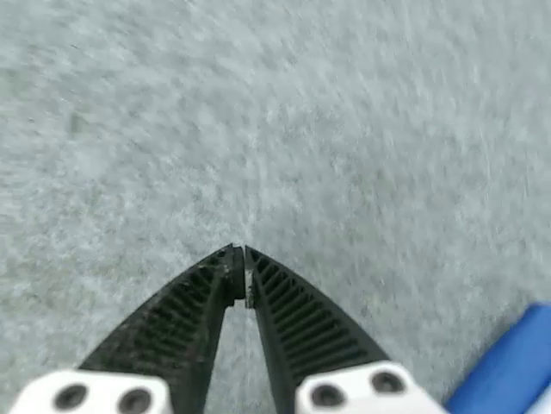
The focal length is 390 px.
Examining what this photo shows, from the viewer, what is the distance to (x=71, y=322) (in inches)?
7.14

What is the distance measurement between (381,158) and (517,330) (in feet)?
0.40

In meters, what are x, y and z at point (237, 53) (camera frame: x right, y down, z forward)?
(-0.020, -0.088, 0.235)

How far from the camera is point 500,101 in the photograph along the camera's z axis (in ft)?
0.90

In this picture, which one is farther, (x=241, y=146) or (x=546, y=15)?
(x=546, y=15)

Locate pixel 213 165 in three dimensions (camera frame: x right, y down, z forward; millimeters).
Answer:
(-32, -20, 213)

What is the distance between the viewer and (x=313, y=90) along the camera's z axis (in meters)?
0.24

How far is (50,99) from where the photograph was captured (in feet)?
0.66

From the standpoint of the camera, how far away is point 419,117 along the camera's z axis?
0.832 feet

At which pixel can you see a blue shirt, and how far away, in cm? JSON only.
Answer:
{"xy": [514, 363], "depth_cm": 20.8}

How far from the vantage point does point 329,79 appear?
0.24 meters

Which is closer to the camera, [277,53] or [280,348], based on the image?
[280,348]

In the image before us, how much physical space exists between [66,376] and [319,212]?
0.16 meters

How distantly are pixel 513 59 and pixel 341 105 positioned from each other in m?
0.15

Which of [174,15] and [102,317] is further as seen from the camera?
[174,15]

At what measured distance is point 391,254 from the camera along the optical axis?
22.5 centimetres

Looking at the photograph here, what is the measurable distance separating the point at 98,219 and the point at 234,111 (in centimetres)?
9.3

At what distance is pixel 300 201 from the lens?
0.22 metres
